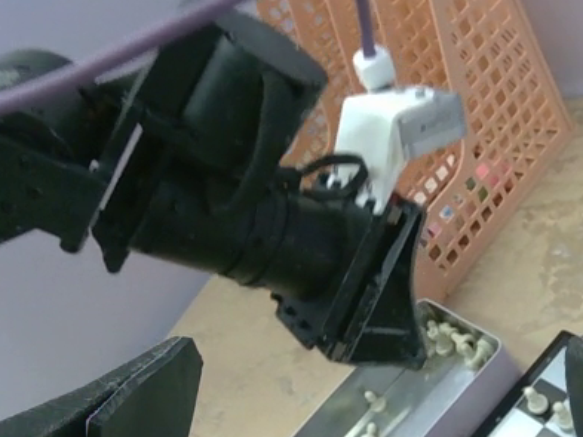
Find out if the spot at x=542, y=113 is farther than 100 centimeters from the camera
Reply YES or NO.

NO

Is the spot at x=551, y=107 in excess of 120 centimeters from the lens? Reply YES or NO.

NO

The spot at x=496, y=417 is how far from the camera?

47.9 centimeters

